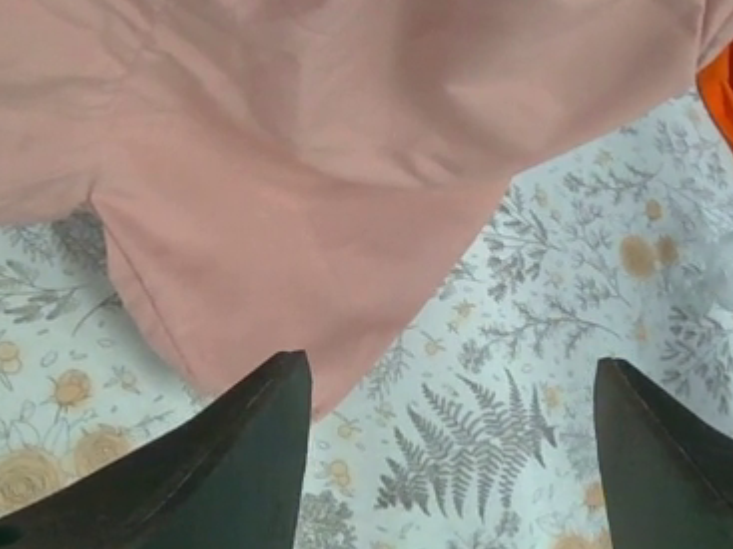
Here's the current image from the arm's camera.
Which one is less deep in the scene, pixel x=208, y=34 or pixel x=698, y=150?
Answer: pixel x=208, y=34
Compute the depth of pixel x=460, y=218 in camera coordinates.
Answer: 60.1 cm
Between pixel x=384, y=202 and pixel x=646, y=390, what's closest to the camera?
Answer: pixel x=646, y=390
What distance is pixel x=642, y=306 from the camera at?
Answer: 71.0 cm
